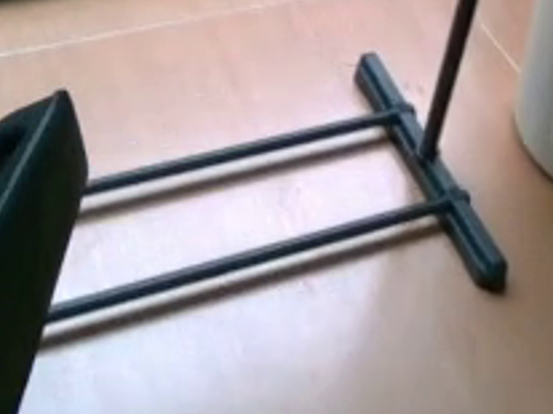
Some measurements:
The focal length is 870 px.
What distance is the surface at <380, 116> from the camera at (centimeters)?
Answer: 117.8
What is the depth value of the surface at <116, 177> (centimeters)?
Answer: 108.4
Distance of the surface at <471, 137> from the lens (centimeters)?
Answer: 121.1
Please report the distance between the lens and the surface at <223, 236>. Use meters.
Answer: 1.065
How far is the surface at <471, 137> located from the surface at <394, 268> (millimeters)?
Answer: 267
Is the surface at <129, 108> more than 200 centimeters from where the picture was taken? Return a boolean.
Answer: False
